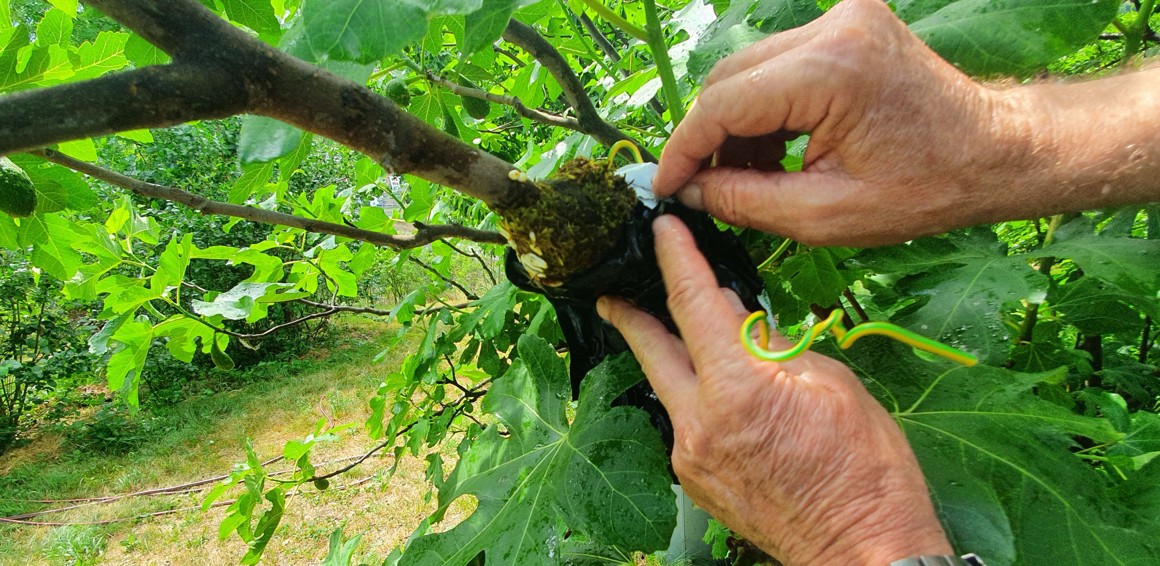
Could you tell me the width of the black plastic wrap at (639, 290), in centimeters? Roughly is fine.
Something like 9 centimeters.

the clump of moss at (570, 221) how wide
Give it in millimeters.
I'd estimate 56 millimeters.

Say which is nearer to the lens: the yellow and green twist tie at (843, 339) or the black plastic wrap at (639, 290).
the yellow and green twist tie

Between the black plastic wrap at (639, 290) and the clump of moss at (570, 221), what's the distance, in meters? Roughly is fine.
It's about 0.05 meters.

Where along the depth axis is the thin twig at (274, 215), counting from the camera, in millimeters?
265 millimeters.

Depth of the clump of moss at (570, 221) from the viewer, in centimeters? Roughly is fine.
About 26 centimeters.

